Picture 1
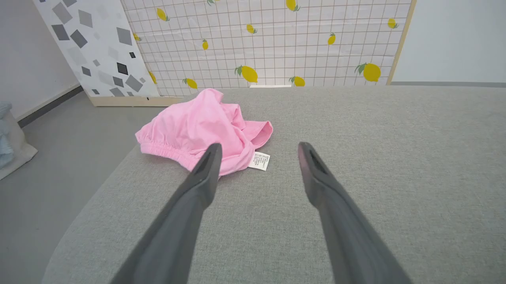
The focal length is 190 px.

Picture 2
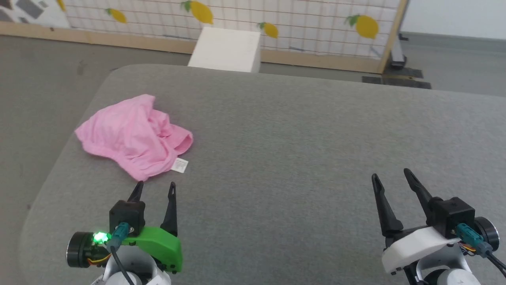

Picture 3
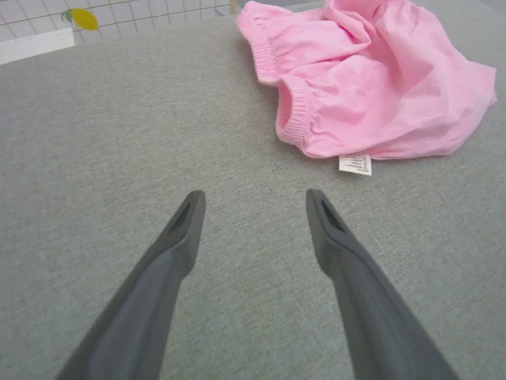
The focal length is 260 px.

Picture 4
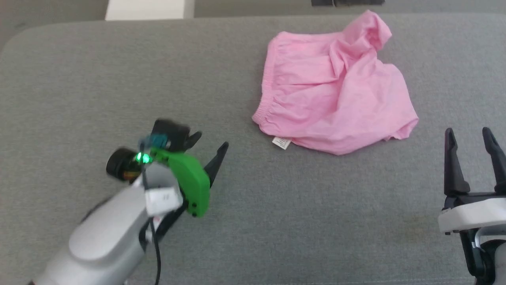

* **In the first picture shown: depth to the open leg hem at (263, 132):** 307 mm.
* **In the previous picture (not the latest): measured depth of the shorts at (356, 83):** 225 mm.
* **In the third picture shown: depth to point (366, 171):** 198 mm.
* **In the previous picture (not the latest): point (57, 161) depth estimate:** 185 mm.
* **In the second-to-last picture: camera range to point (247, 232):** 175 mm.
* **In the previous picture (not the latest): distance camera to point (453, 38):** 345 mm.
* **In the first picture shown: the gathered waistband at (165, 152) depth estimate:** 301 mm.
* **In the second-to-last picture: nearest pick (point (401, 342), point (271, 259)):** Point (401, 342).
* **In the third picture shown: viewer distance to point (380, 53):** 256 mm.
